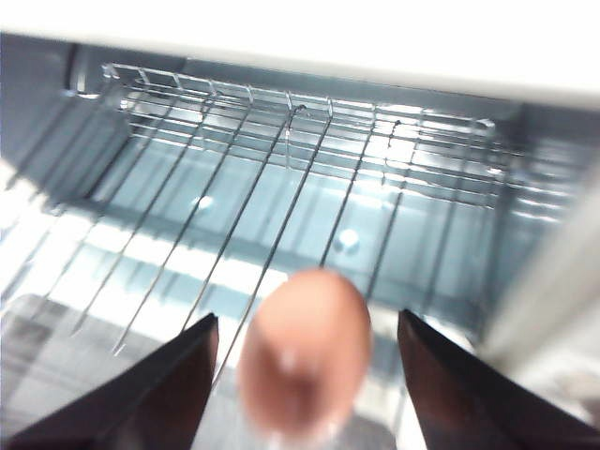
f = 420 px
How does the arm need to move the fingertips, in the gripper frame, to reach the egg? Use mm. Use signs: + is right and up and forward.
=> [-2, -13, 2]
